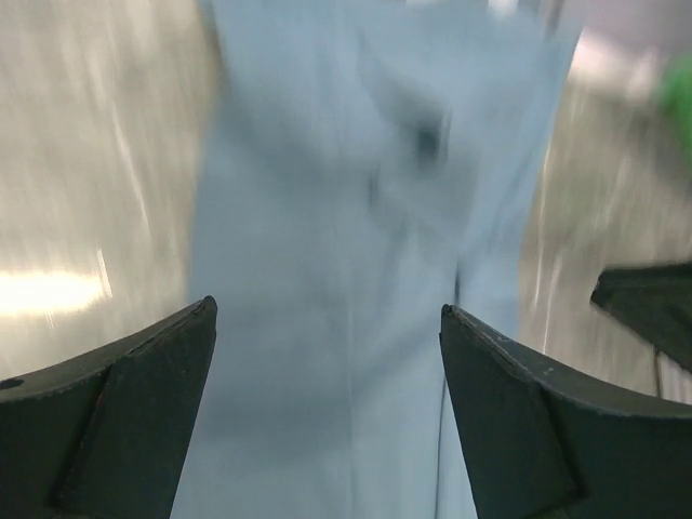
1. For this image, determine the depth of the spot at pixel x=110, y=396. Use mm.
83 mm
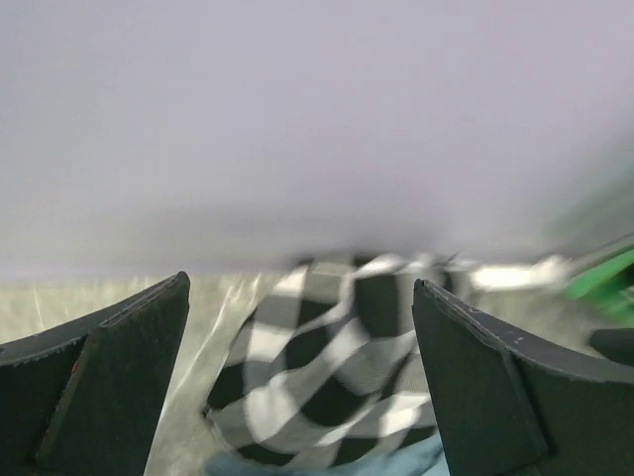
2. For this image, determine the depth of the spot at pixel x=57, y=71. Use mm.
175 mm
